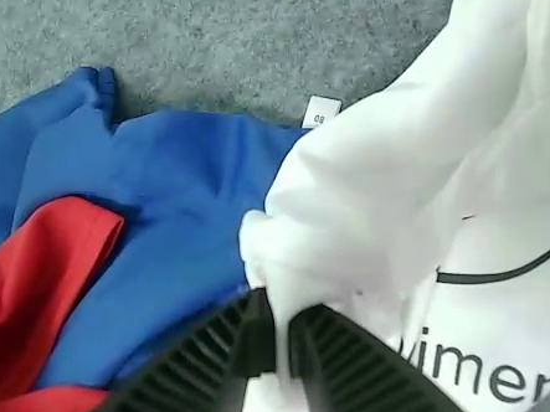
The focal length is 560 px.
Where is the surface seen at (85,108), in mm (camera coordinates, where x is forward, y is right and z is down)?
(252, -83, -43)

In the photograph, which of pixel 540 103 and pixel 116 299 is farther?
pixel 116 299

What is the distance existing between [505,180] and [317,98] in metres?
0.099

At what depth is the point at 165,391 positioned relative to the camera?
96 millimetres

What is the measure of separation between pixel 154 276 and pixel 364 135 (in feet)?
0.363

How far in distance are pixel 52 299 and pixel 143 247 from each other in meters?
0.044

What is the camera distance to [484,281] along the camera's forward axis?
168mm

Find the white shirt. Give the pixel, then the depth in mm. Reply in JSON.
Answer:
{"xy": [512, 147], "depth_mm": 161}

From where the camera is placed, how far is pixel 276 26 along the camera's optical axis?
0.828ft

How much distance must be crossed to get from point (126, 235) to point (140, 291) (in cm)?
3.6

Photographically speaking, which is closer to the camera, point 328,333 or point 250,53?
point 328,333

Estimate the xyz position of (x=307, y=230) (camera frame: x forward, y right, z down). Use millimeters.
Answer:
(137, 8, 6)

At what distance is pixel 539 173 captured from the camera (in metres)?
0.163

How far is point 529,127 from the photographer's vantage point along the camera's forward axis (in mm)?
160

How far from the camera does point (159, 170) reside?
238 millimetres

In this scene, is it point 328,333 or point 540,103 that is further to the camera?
point 540,103

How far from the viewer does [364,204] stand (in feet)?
0.481

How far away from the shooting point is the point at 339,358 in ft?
0.346
